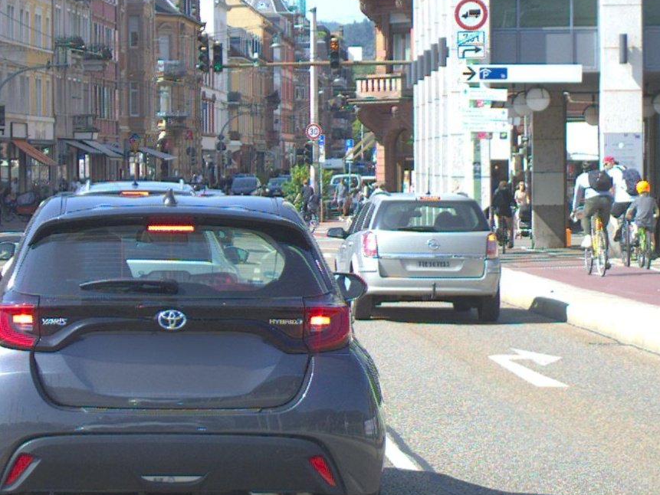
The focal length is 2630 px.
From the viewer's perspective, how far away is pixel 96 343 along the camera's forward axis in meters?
10.3

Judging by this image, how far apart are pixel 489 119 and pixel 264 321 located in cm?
3938

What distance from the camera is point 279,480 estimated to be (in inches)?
406

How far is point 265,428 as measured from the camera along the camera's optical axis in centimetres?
1033

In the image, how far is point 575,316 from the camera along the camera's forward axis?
30.8 meters

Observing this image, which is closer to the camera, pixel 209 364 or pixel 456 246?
pixel 209 364

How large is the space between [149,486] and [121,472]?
0.41 ft

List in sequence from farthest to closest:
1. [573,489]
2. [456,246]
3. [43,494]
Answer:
1. [456,246]
2. [573,489]
3. [43,494]

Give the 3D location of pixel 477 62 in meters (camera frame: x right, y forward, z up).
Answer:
(2.78, 49.54, 3.46)

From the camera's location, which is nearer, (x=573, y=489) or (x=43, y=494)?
(x=43, y=494)

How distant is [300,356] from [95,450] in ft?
2.94

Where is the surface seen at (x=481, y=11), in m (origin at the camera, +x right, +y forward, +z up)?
(2.62, 45.89, 4.08)

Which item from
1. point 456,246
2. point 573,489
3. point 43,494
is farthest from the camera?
point 456,246

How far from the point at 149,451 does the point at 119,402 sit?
0.23 metres

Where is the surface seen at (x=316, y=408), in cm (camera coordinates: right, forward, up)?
(-6, 1035, -63)

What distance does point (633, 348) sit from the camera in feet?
82.7

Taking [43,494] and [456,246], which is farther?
[456,246]

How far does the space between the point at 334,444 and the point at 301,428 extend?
0.14 meters

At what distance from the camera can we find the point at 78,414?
10.3 m

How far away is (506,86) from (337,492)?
39506 millimetres

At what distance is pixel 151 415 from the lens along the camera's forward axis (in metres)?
10.4

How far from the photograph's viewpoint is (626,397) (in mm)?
19715

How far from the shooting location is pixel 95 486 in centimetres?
1023
